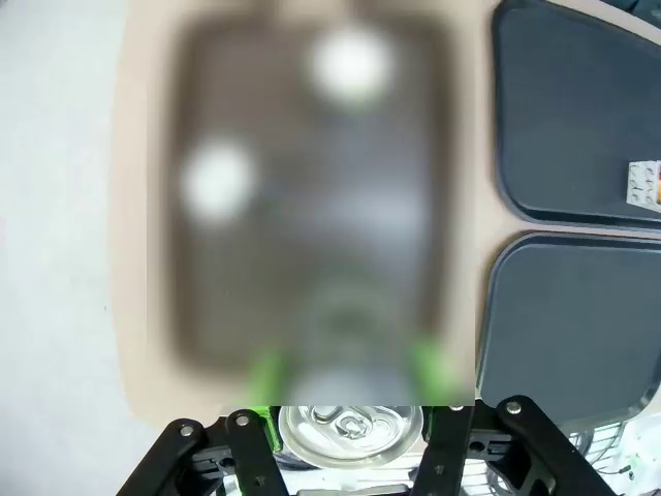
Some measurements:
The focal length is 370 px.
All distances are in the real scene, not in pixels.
> Point column 200, row 268 and point column 21, row 226: distance? Tell me briefly.
29.8 centimeters
> is point column 565, row 53 behind point column 326, row 414 depth-wise
Reply YES or NO.
YES
> I need to know if point column 422, row 50 is closer than 52 centimeters to the camera. Reply YES or NO.
YES
> Distance of point column 621, row 241 relative to point column 326, row 414? Tell me briefly.
43.5 centimeters or so.
> Give me the depth of point column 168, row 81. Tell me briefly.
Somewhere near 35.1 centimeters.
> What's the distance to point column 21, row 226 from the camera position? Tell me briefly.
39.4 centimeters from the camera.
> Give an estimate of the distance between point column 168, row 81 and point column 565, row 53. Tell me briefly.
~44.9 centimeters
> What is the distance between the camera and point column 621, row 241? Answer in a sentence.
That's 35.9 centimeters.
